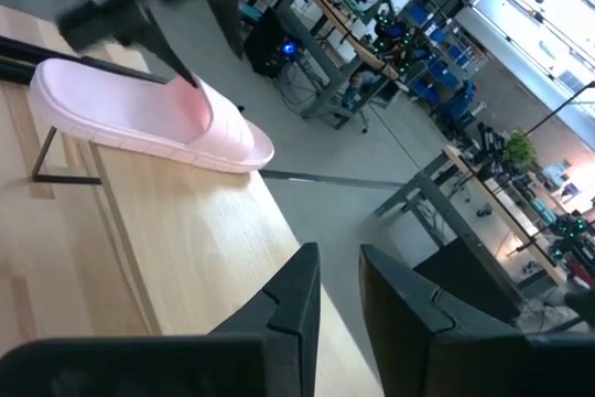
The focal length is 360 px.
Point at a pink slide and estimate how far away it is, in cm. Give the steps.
Position in the image: (143, 116)
Endpoints: (30, 84), (268, 137)
Size in pixels = sqrt((268 - 30)**2 + (137 - 84)**2) = 244 px
True size ~ 24.2 cm
Distance from the camera = focal length * true size / size in pixels = 360 * 24.2 / 244 = 35.7 cm
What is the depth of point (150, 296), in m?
0.26
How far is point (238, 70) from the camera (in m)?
3.22
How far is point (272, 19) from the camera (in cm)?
333.7
